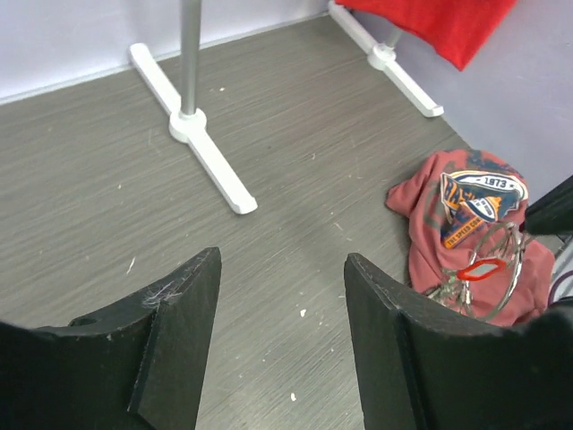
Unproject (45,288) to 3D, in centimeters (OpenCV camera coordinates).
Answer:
(-29.9, 8.8, 42.9)

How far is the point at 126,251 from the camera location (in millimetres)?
472

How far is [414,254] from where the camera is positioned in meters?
0.551

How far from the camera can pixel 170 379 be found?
8.6cm

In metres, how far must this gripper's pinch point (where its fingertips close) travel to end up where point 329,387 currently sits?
0.370

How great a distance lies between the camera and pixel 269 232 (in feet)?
1.748

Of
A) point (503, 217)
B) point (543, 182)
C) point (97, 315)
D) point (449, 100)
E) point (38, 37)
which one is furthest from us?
point (449, 100)

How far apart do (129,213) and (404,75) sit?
625mm

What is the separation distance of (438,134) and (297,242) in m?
0.409

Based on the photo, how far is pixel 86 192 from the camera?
0.495 meters

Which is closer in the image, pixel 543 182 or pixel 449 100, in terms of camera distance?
pixel 543 182

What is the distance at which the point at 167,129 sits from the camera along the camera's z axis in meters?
0.574

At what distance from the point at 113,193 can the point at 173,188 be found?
0.084 m

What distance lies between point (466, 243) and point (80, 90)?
66.5 centimetres

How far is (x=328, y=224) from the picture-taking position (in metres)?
0.563

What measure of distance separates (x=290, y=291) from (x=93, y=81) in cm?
47.8

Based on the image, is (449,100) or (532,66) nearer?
(532,66)

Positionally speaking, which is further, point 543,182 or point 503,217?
point 543,182

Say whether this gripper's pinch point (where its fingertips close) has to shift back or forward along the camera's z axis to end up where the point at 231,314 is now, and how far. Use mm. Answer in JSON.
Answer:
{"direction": "forward", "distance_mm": 316}

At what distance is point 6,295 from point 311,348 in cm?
38.2

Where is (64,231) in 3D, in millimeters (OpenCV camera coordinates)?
(-297, 20, 464)

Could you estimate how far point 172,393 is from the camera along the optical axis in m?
0.088

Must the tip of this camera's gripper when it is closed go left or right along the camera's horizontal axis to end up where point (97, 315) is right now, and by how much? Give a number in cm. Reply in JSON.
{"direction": "left", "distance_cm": 4.0}

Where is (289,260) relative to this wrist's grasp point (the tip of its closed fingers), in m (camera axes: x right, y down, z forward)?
(0.006, 0.048, 0.371)

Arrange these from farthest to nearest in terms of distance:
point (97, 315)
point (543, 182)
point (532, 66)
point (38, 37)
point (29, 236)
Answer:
1. point (543, 182)
2. point (532, 66)
3. point (38, 37)
4. point (29, 236)
5. point (97, 315)

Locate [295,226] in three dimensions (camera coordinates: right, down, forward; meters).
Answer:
(0.013, 0.015, 0.548)

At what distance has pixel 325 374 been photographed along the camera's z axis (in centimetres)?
46.0
